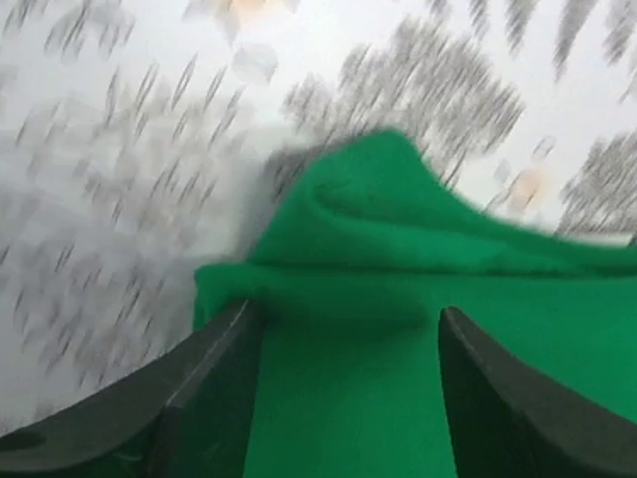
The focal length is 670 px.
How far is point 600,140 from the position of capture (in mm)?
199

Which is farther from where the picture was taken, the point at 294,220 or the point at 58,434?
the point at 294,220

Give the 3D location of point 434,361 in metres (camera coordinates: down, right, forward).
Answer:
(0.032, 0.030, 0.172)

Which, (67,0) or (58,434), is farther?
(67,0)

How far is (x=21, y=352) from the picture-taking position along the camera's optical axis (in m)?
0.14

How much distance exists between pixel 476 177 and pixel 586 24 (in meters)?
0.06

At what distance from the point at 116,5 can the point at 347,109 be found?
5.6 cm

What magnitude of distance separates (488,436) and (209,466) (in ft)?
0.14

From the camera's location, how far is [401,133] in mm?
166

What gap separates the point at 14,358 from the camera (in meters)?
0.14

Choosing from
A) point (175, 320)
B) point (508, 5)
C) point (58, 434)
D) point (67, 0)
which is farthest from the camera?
point (508, 5)

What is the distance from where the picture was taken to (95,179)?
0.14m

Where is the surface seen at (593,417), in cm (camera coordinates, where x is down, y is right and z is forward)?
(2.3, 3.5, 8.3)

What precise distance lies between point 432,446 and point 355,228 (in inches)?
2.60

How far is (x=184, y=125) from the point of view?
146 mm

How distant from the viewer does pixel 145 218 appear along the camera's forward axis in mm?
146

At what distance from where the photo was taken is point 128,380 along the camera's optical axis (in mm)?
100

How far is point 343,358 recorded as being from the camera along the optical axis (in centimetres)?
16.4

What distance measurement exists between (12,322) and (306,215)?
6.6 cm

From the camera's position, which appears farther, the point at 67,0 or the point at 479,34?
the point at 479,34

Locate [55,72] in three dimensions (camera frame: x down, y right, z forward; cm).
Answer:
(-3.3, -5.2, 13.3)

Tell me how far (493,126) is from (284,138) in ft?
0.20

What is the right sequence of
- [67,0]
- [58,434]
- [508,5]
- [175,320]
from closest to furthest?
[58,434] → [67,0] → [175,320] → [508,5]
